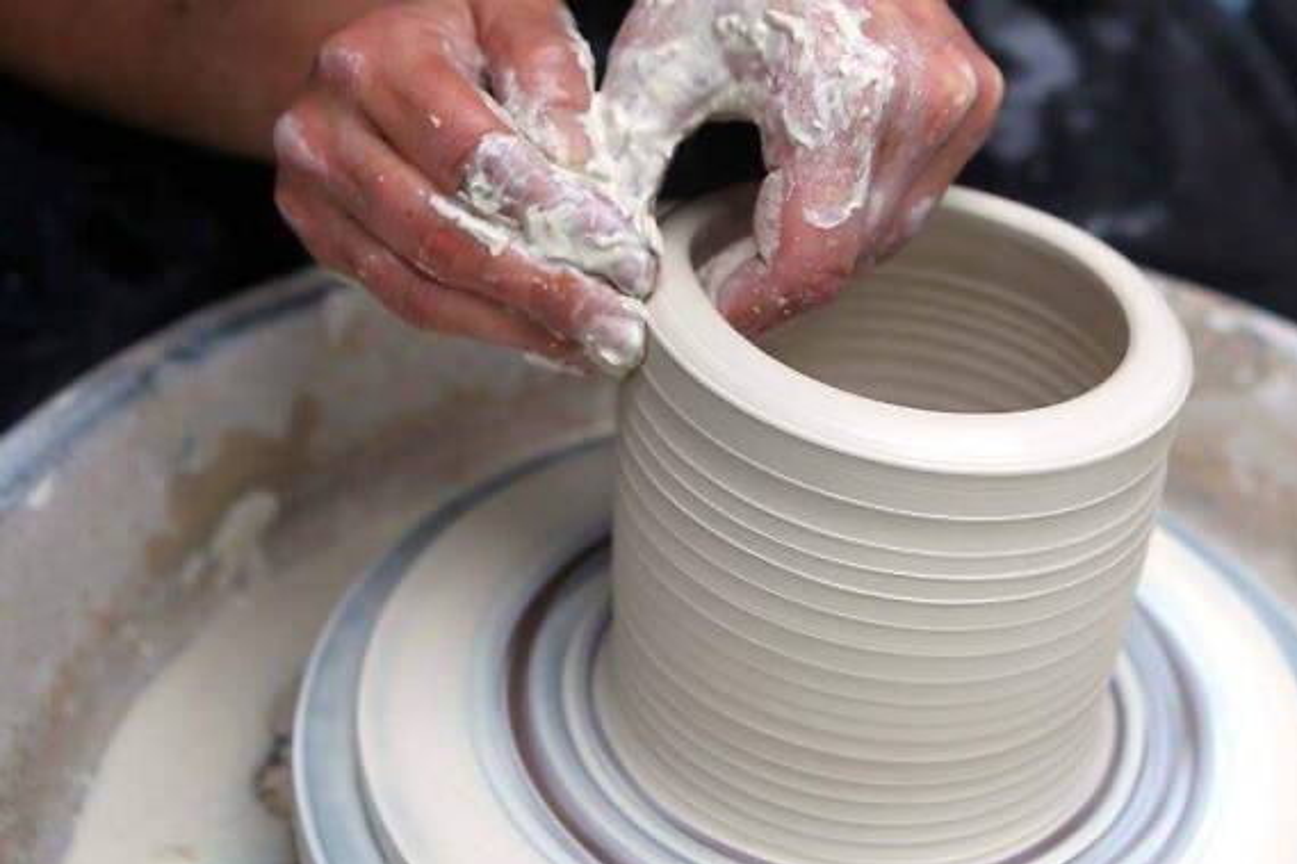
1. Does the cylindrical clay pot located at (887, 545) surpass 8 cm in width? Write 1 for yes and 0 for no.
1
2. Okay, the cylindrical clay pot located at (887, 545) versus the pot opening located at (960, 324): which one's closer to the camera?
It's the cylindrical clay pot.
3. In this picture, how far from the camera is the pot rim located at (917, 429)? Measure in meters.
0.58 m or so.
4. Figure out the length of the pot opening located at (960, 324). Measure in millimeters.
That's around 116 mm.
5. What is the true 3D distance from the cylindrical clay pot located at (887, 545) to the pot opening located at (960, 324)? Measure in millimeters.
Roughly 128 mm.
